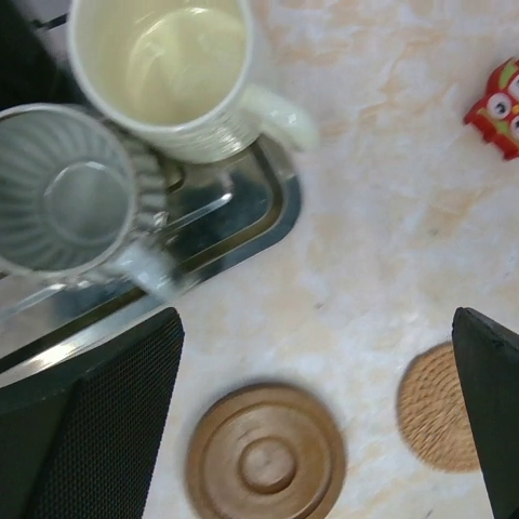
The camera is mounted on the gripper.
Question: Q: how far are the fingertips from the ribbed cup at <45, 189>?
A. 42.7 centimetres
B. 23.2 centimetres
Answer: B. 23.2 centimetres

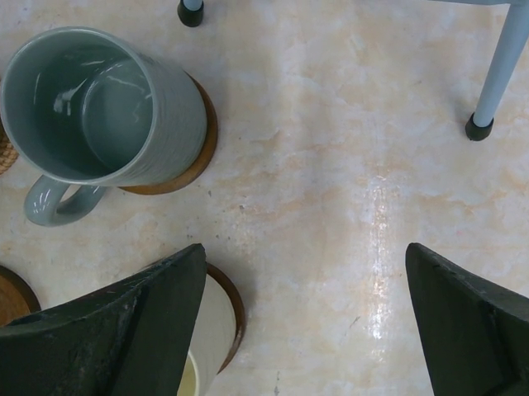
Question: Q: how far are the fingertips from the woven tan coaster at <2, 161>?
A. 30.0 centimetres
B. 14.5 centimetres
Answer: A. 30.0 centimetres

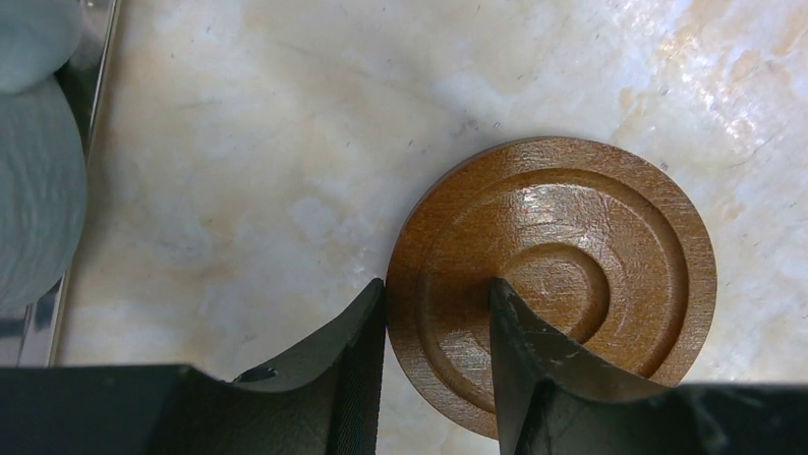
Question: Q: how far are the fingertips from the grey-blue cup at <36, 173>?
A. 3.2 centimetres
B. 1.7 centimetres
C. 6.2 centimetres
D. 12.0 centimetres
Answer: D. 12.0 centimetres

